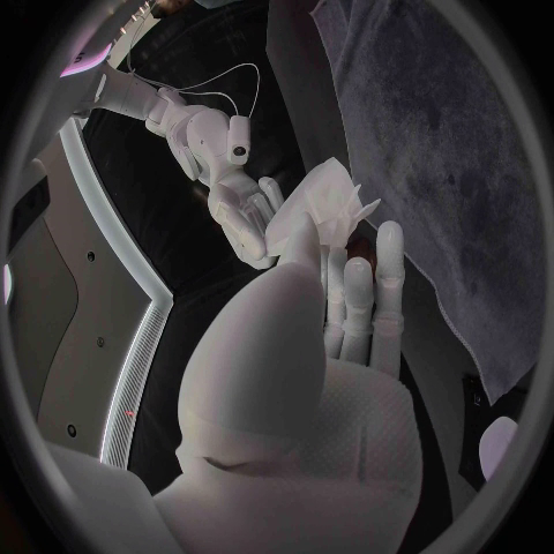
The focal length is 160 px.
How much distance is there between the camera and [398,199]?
0.148 meters

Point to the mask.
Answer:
(329, 207)

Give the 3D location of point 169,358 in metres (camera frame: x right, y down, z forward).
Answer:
(-0.837, 0.491, 0.964)

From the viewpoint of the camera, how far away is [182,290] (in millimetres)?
1362

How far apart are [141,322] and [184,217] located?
819 millimetres

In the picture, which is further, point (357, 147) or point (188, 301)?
point (188, 301)

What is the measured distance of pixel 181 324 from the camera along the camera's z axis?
1.116 metres

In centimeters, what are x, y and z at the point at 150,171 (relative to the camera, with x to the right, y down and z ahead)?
(-96.2, -64.3, 83.6)

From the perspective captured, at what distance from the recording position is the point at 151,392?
0.823 meters

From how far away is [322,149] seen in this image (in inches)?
13.06

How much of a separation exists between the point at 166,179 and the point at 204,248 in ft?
1.771

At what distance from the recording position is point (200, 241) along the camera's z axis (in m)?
1.168

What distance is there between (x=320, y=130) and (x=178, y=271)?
1448 millimetres

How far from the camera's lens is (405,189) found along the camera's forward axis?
13.0cm

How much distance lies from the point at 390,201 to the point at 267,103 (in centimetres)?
84.9

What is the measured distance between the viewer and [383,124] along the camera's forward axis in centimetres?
11.9

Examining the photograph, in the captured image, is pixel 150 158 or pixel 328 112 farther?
pixel 150 158

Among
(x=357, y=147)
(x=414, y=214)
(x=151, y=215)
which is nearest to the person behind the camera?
(x=414, y=214)
